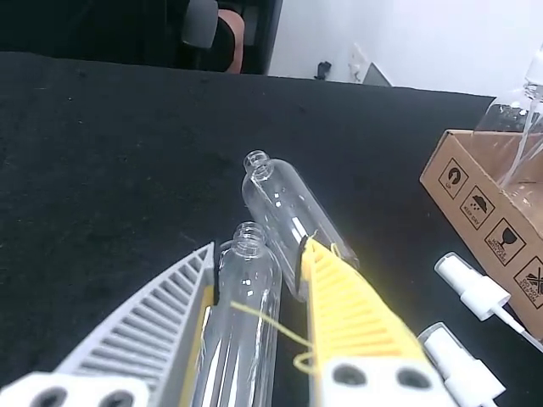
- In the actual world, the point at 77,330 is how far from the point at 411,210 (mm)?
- Around 247 millimeters.
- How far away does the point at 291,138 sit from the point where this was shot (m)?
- It's roughly 0.351 meters from the lens.
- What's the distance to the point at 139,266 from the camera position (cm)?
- 22.9 centimeters or so.
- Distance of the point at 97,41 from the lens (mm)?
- Maybe 598 millimeters.
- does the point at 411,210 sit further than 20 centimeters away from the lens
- yep
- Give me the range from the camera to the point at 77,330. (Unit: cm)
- 19.6 centimeters from the camera.
